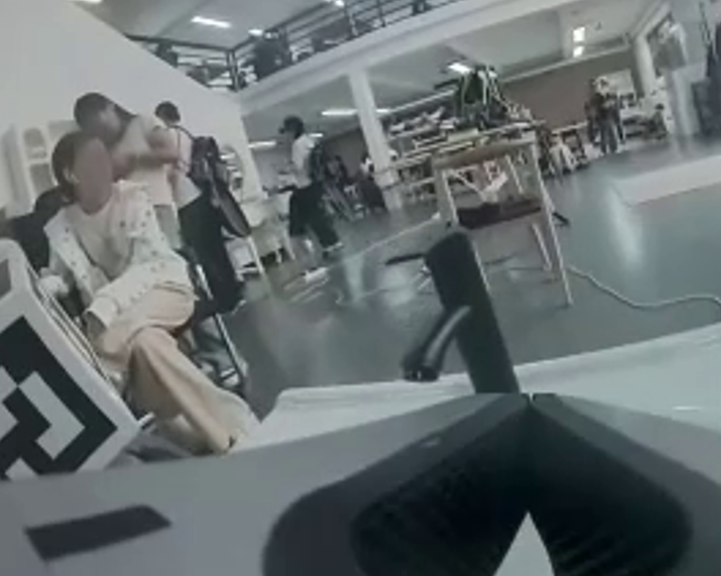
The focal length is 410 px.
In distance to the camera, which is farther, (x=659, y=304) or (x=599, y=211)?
(x=599, y=211)

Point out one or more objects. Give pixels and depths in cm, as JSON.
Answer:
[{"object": "tap", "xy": [460, 318], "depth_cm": 32.6}]

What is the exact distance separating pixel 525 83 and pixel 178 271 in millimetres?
5435

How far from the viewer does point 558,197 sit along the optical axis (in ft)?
10.190

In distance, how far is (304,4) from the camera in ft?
19.819

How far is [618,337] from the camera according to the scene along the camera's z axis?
1109mm

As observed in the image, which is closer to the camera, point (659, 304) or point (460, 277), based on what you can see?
point (460, 277)

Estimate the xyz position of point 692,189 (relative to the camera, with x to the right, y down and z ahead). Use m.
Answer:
(2.020, -0.555, 1.959)

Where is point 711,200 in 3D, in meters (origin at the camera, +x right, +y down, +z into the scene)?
(1.892, -0.420, 1.688)

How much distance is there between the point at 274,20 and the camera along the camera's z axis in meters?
6.421

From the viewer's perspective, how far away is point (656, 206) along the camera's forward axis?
1998 millimetres

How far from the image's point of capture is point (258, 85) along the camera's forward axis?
259.34 inches

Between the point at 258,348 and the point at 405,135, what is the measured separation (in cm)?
452.0

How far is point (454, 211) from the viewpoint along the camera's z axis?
1.476 metres

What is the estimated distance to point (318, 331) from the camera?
7.793ft

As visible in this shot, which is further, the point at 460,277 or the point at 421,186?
the point at 421,186

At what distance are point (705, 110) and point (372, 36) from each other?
457.8 centimetres

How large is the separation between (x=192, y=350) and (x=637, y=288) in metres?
2.014
